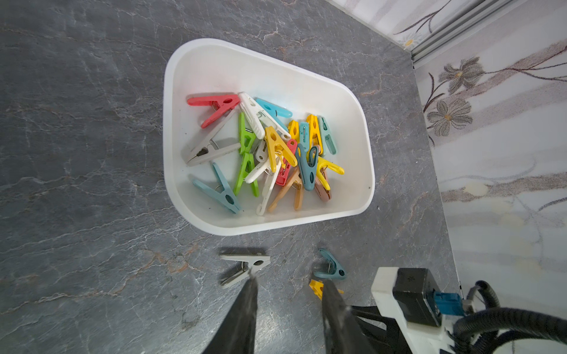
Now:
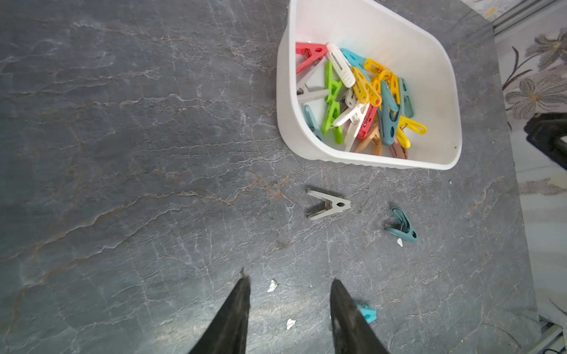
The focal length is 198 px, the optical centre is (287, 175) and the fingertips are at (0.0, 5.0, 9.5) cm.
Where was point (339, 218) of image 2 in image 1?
[260, 274]
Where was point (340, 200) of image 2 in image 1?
[258, 258]
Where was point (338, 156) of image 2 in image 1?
[242, 232]
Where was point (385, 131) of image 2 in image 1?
[304, 176]
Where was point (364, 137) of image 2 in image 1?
[284, 184]
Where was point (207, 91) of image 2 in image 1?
[81, 166]
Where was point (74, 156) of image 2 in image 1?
out of view
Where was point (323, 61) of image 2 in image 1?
[235, 111]
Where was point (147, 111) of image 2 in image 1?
out of view
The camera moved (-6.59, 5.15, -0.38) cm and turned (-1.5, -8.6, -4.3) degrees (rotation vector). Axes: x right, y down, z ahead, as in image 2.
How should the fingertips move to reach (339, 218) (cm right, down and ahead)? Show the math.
Same point in image 1: (260, 274)
Lens distortion: small
With the camera's turn undone = (260, 274) rotated by (1.5, 8.6, 4.3) degrees = (283, 265)
Disparity in x = 283 - 339 = -56 px
Pixels from centre = 283 - 287 = -4 px
Depth = (focal length · move right - pixels from centre · move ahead) / disparity = (198 · (-6.59) - (-4) · (-0.38)) / (-56) = (-1304.82 - 1.52) / (-56) = -1306.34 / (-56) = 23.3 cm
Right of the camera ≈ 6.0 cm
Down from the camera ≈ 4.7 cm
Offset = (right, down, depth) - fingertips = (6.0, 4.7, 23.3) - (0.0, 5.0, 9.5) = (6.0, -0.3, 13.8) cm
Between the fingers? no
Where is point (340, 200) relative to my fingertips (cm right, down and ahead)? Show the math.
Same point in image 1: (258, 258)
Lens distortion: small
With the camera's turn undone = (258, 258) rotated by (1.5, 8.6, 4.3) degrees = (282, 250)
Disparity in x = 282 - 340 = -58 px
Pixels from centre = 282 - 287 = -5 px
Depth = (focal length · move right - pixels from centre · move ahead) / disparity = (198 · (-6.59) - (-5) · (-0.38)) / (-58) = (-1304.82 - 1.9) / (-58) = -1306.72 / (-58) = 22.5 cm
Right of the camera = (x - centre x) · depth / focal length = (340 - 287) · 22.5 / 198 = 6.0 cm
Down from the camera = (y - centre y) · depth / focal length = (200 - 175) · 22.5 / 198 = 2.8 cm
Offset = (right, down, depth) - fingertips = (6.0, 2.8, 22.5) - (0.0, 5.0, 9.5) = (6.0, -2.2, 13.0) cm
Between the fingers? no
